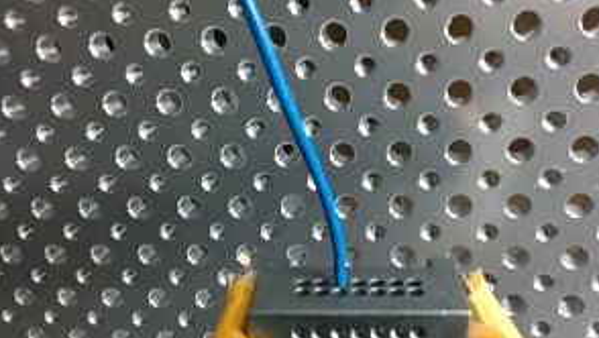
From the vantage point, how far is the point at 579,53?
18.7 centimetres

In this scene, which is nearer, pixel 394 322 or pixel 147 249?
pixel 394 322

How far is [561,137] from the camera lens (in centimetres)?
19.6

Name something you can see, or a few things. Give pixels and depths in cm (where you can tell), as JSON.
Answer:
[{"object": "dark connector", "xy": [359, 302], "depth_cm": 11.4}, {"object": "blue cable", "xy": [298, 127]}]

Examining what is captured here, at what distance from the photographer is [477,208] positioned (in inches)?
8.30

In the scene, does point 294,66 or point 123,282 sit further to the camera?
point 123,282

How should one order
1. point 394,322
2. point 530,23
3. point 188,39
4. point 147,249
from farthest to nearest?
point 147,249
point 188,39
point 530,23
point 394,322

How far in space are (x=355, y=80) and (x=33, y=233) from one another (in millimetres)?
147

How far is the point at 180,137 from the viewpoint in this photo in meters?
0.23

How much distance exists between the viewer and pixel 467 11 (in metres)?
0.19

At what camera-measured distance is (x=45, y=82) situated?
0.755 ft

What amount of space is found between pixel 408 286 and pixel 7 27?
177 mm

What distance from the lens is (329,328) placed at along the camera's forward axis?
112mm

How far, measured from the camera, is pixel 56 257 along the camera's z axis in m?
0.26

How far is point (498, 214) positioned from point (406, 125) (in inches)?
1.79

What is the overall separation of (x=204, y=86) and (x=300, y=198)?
0.169 ft

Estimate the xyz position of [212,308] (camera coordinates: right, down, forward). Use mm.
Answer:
(-35, 57, 250)

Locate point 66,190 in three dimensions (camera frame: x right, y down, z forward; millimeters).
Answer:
(-90, 9, 246)
